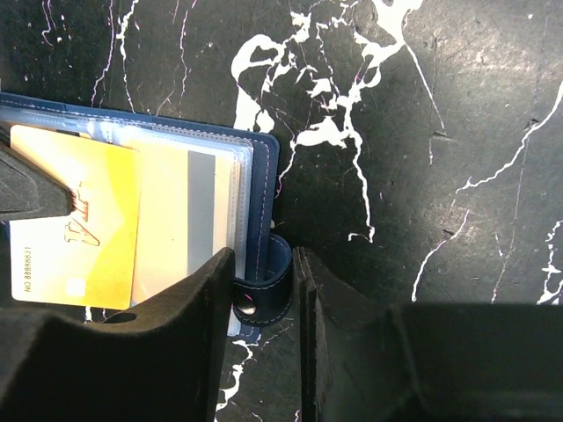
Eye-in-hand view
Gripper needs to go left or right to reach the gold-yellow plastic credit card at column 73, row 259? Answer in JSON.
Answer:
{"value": "left"}
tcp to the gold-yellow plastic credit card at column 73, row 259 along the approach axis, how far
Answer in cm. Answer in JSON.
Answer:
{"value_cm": 0.7}
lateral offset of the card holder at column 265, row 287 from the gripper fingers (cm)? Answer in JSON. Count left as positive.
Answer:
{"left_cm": -0.1}
